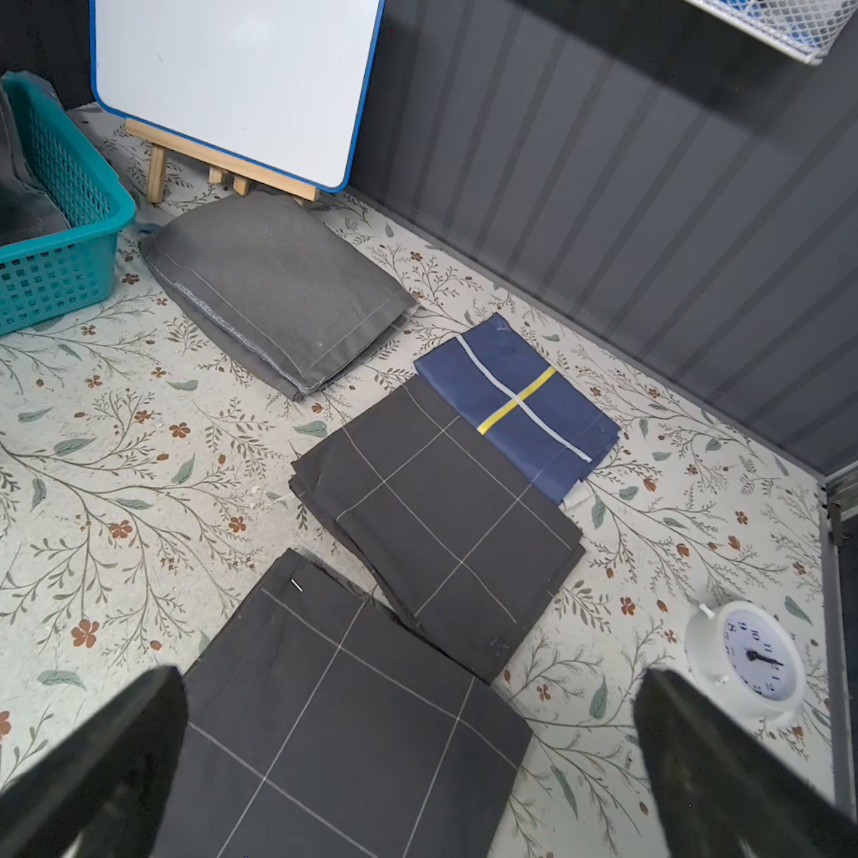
The side-to-side move that centers the gripper on the dark checked pillowcase located at [354, 752] is 2 inches to the left.
The axial distance from the jaws to the dark checked pillowcase located at [354, 752] is 5 inches.
